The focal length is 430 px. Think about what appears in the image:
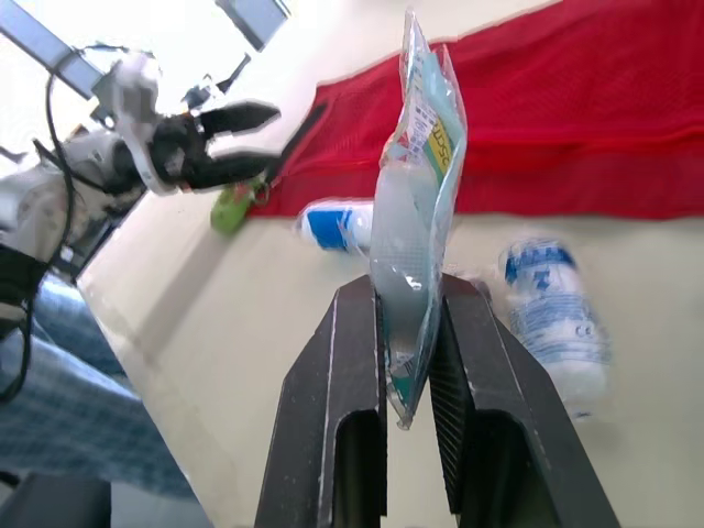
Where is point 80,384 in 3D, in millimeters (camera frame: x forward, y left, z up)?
(709, 453, -202)

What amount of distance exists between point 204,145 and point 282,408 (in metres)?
0.352

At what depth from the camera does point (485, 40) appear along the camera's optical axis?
1.066ft

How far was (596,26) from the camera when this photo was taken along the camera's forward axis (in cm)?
25.9

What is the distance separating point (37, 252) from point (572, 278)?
0.372m

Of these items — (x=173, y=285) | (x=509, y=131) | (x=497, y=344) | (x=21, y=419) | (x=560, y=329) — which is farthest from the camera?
(x=21, y=419)

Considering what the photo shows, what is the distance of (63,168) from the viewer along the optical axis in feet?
1.118

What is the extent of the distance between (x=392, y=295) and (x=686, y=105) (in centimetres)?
20.7

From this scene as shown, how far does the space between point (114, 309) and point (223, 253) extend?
7.79 inches

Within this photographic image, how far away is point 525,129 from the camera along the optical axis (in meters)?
0.246

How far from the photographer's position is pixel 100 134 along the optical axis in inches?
14.07

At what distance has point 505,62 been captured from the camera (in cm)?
29.5

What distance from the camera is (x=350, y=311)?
73 mm

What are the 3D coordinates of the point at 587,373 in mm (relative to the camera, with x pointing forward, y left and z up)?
(154, -85, -40)

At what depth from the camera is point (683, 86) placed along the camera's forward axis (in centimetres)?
20.3

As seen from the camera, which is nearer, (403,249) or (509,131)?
(403,249)

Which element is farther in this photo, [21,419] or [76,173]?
[21,419]
